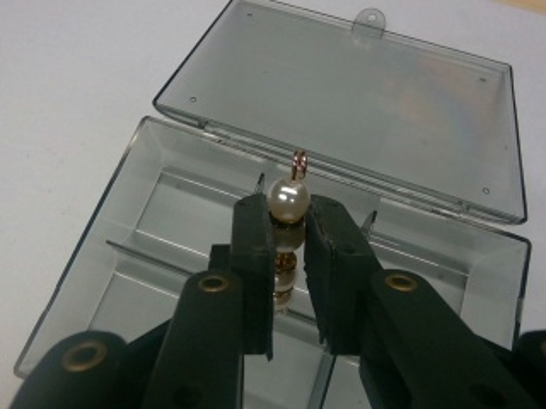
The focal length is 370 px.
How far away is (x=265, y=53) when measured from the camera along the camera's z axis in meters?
0.221

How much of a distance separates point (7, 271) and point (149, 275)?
7.9 centimetres

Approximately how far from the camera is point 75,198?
0.681 feet

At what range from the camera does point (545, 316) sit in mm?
196

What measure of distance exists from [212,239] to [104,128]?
0.098 m

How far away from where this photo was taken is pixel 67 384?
50mm

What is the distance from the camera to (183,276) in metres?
0.194

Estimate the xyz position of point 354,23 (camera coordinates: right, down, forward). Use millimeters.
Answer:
(53, -120, 247)

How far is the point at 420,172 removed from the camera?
0.583ft

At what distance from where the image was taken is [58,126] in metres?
0.221

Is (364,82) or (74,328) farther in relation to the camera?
(364,82)

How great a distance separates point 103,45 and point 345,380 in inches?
9.88

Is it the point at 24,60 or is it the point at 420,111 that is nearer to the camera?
the point at 420,111

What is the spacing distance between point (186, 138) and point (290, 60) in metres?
0.084

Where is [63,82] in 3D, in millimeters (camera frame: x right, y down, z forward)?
(-135, -79, 232)

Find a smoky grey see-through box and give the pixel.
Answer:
(371, 103)

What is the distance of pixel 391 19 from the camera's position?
0.253 metres

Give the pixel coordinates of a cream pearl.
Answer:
(289,200)

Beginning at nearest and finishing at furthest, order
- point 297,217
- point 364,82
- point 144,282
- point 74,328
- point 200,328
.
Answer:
point 200,328, point 297,217, point 74,328, point 144,282, point 364,82
